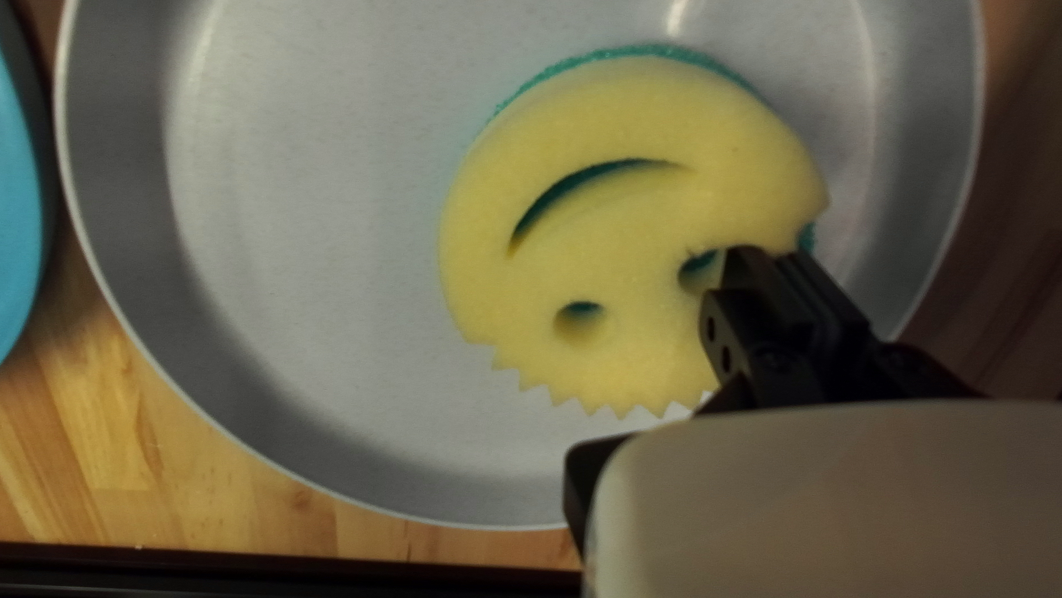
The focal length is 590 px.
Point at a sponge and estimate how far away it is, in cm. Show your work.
Position in the image: (597, 237)
Opposite edges: (519, 385), (713, 72)
Apparent span = √((713 - 519)² + (385 - 72)²) = 368 px
Real span ≈ 9.5 cm
Distance = focal length · real span / apparent span = 590 · 9.5 / 368 = 15.2 cm
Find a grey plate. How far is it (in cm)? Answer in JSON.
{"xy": [310, 254], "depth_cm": 19.5}
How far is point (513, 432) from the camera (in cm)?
23.8
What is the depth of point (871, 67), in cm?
16.6
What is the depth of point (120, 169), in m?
0.167
